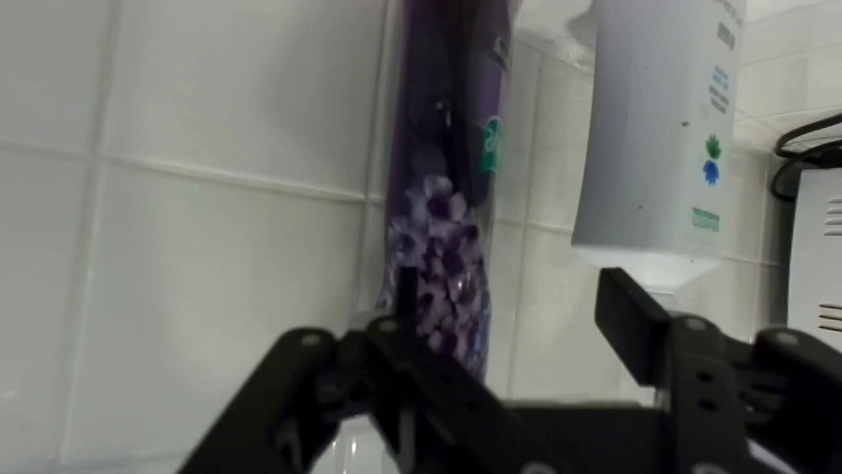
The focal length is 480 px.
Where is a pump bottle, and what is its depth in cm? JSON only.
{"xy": [658, 131], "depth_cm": 20.1}
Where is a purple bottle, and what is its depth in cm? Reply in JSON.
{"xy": [444, 224], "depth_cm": 17.5}
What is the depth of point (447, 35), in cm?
17.2
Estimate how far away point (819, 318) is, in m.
0.444
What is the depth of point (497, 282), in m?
0.290
